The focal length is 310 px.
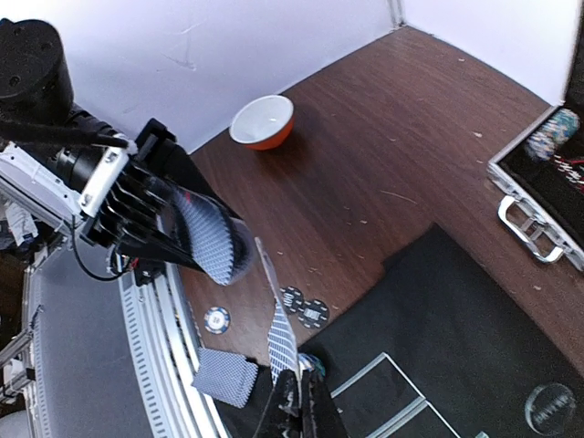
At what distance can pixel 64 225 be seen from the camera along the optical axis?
63.9 cm

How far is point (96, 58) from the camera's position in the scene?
0.46 metres

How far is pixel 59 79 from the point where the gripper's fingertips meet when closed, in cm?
19.8

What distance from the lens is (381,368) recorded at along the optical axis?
1.037ft

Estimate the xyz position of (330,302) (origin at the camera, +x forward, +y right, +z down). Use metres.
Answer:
(0.382, 0.044, 0.108)

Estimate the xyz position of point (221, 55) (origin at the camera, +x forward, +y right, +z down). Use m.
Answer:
(0.578, -0.158, -0.339)

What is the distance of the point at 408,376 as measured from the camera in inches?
11.88

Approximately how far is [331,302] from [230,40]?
0.54 m

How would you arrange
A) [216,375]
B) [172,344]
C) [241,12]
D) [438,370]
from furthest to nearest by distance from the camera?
1. [241,12]
2. [172,344]
3. [216,375]
4. [438,370]

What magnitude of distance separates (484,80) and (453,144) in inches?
7.26

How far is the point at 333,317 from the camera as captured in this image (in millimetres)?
371

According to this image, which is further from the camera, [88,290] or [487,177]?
[88,290]

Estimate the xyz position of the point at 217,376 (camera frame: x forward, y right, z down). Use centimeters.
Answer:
(36.2, -10.3, 20.9)

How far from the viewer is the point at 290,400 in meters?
0.07

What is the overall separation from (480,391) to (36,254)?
1067 mm

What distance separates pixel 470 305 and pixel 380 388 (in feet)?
0.46

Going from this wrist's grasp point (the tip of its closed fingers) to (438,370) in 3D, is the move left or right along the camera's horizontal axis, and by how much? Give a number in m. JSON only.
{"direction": "right", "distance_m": 0.157}

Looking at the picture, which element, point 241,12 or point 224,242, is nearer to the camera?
point 224,242

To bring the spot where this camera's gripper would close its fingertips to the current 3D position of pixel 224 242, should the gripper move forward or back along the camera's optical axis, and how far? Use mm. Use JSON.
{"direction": "forward", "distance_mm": 101}

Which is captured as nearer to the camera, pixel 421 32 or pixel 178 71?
pixel 178 71

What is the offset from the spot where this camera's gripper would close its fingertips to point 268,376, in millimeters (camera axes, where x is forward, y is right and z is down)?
(258, -36, 143)

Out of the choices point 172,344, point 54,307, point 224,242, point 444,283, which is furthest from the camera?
point 54,307

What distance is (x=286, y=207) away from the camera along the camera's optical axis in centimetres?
47.7

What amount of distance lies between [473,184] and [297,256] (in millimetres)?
270

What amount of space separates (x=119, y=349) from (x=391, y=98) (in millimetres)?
660

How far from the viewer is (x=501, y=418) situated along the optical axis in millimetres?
238

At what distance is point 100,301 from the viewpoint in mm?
515
